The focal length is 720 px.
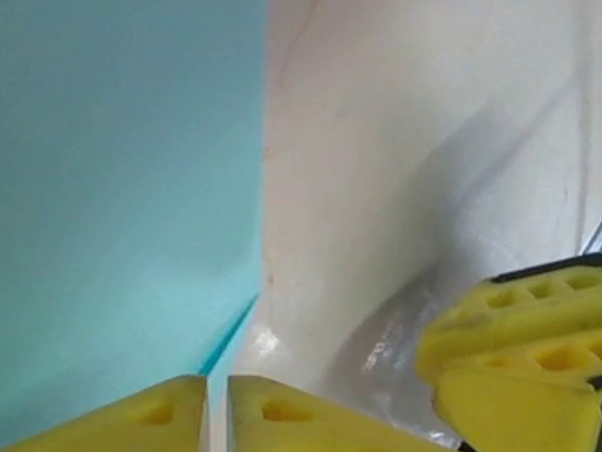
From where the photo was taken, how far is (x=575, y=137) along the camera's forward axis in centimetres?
39.4

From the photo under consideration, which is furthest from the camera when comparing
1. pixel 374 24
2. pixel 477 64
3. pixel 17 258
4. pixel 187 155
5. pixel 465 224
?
pixel 465 224

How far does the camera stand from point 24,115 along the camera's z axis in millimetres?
104

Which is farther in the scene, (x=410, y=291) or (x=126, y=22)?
(x=410, y=291)

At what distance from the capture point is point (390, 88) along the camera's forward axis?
20.2cm

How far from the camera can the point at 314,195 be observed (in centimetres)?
18.5

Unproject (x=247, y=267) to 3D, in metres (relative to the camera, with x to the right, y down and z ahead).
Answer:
(-0.013, 0.010, 0.169)

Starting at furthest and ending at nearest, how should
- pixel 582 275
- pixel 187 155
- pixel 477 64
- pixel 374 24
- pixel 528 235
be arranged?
pixel 528 235 → pixel 477 64 → pixel 582 275 → pixel 374 24 → pixel 187 155

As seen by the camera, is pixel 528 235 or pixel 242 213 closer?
pixel 242 213

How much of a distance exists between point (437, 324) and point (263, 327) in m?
0.057

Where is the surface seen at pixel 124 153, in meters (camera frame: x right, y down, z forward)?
(-0.032, -0.013, 0.124)

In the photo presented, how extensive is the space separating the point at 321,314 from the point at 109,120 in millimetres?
107

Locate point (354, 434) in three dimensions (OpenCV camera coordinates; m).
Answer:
(0.005, 0.021, 0.077)

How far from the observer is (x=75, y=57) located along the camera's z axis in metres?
0.108

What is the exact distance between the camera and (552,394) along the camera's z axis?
17.3cm

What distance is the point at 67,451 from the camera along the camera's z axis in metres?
0.072

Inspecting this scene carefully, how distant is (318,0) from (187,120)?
4.7 cm

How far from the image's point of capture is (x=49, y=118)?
0.355ft

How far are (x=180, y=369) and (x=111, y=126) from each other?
0.063 m

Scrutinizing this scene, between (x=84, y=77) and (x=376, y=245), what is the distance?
132 millimetres

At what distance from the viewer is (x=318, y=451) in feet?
0.245

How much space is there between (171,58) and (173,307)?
0.053 m

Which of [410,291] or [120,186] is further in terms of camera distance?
[410,291]
